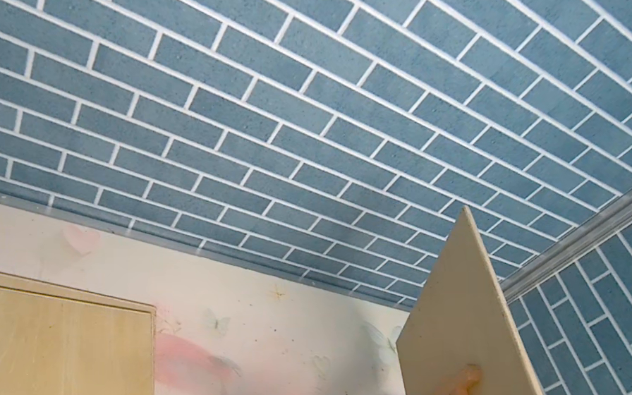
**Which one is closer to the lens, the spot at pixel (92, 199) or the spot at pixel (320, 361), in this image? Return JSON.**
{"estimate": "spot at pixel (92, 199)"}

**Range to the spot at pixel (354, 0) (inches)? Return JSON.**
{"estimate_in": 22.1}

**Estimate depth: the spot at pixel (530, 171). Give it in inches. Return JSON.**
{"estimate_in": 32.3}

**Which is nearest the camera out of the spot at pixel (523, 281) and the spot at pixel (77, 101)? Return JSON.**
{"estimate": "spot at pixel (77, 101)"}

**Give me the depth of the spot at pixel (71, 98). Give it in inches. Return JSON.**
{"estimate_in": 22.2}

